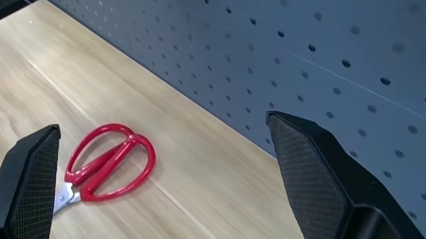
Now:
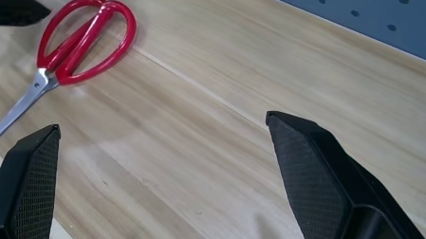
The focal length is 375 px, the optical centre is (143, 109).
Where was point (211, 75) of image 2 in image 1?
[214, 218]
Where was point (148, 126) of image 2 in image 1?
out of view
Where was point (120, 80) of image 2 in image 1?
[136, 208]
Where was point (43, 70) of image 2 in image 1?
[69, 185]
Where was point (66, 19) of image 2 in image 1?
[97, 140]
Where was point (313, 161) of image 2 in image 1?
on the gripper
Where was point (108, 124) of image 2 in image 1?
out of view
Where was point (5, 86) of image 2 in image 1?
hidden
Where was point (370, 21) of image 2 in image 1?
hidden
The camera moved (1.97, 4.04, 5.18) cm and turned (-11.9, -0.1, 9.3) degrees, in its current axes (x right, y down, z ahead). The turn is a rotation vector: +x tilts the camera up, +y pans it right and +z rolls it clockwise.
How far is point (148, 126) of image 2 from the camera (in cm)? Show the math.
In image 1: out of view, so can't triangulate
Depth ≈ 27.0 cm
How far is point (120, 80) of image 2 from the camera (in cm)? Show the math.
In image 1: (136, 208)
Lens distortion: small
With the camera's turn undone = (136, 208) rotated by (11.9, 0.1, -9.3) degrees = (146, 128)
Shift in y = 128 − 80 = 48 px
Pixels from centre = 128 − 109 = 19 px
Depth = (focal length × move down − pixels from centre × move ahead) / shift = (375 × 4.04 − 19 × 5.18) / 48 = (1515 − 98.42) / 48 = 1416.58 / 48 = 29.5 cm
